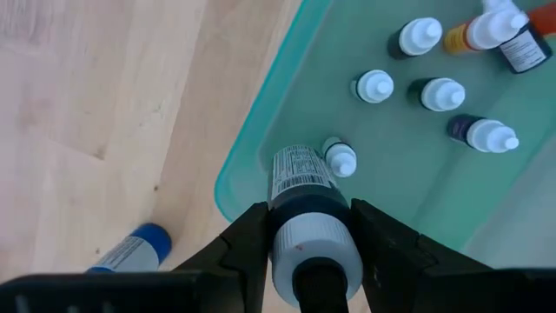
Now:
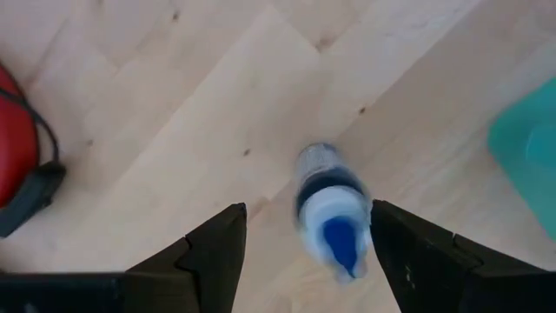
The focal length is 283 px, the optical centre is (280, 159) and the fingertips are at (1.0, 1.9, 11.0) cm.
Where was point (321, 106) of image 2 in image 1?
[127, 196]
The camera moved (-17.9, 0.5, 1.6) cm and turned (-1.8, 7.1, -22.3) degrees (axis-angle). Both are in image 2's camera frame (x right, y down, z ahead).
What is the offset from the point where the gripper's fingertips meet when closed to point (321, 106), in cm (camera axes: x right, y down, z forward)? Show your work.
In image 1: (127, 196)
Lens distortion: small
Corrected for the turn = (127, 196) rotated by (1.8, -7.1, 22.3) degrees = (78, 117)
Parallax in x = 78 - 321 = -243 px
Pixels from centre = 78 - 280 = -202 px
Depth = (focal length * move right - pixels from centre * move ahead) / parallax = (283 * (-17.9) - (-202) * 1.6) / (-243) = (-5065.7 - (-323.2)) / (-243) = -4742.5 / (-243) = 19.5 cm
Right of the camera = (x - centre x) * depth / focal length = (321 - 280) * 19.5 / 283 = 2.8 cm
Down from the camera = (y - centre y) * depth / focal length = (106 - 159) * 19.5 / 283 = -3.7 cm
From the fingertips = (right, down, depth) - fingertips = (2.8, -3.7, 19.5) - (1.0, 1.9, 11.0) = (1.8, -5.6, 8.5) cm
Would closing now pinch that exact spot? no
